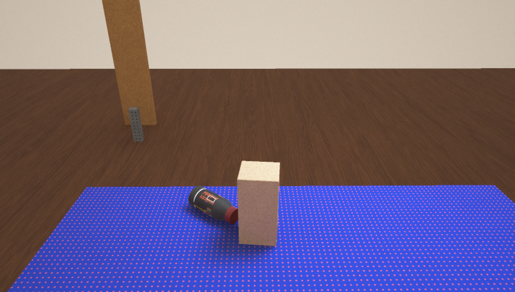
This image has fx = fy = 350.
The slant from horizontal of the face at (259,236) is 90°.
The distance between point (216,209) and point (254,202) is 108 millimetres.
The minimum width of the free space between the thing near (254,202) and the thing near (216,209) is 5 millimetres.
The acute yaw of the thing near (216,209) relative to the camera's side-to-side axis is 39°.
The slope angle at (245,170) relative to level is 0°.
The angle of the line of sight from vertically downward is 63°.
